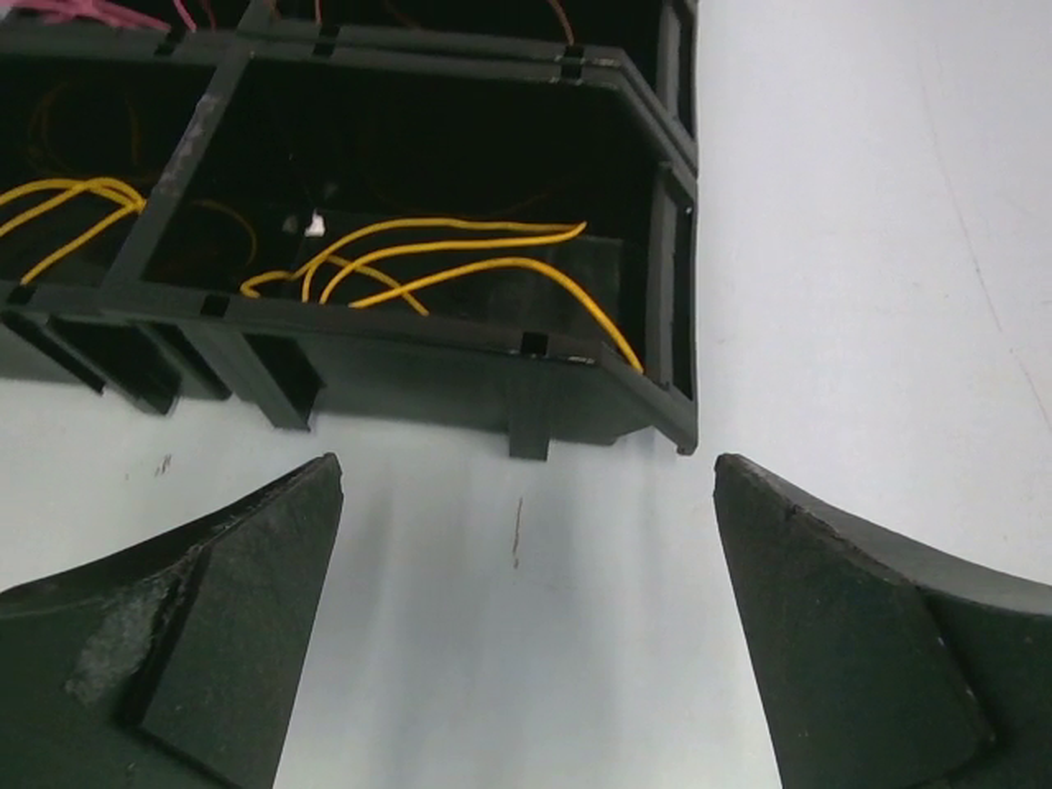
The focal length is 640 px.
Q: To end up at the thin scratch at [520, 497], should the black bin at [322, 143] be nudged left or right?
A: Right.
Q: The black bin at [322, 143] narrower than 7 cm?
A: No.
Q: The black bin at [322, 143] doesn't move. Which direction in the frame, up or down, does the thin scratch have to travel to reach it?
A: Up.
